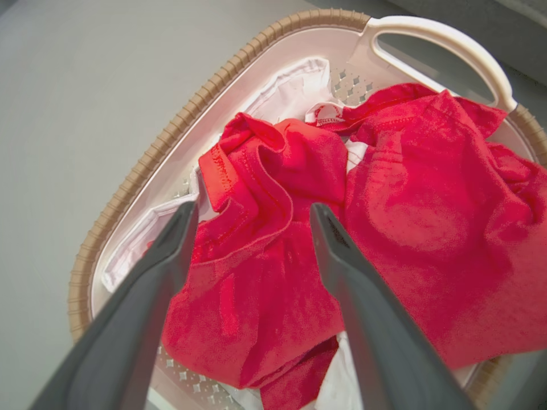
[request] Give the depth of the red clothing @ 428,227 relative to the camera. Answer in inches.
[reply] 7 inches
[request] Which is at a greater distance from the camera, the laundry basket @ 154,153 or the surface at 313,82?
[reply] The surface at 313,82
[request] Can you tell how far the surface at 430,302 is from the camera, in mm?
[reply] 169 millimeters
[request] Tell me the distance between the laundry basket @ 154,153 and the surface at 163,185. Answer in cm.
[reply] 3 centimeters
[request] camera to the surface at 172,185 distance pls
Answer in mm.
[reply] 194 millimeters
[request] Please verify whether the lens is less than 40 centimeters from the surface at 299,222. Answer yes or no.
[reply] Yes
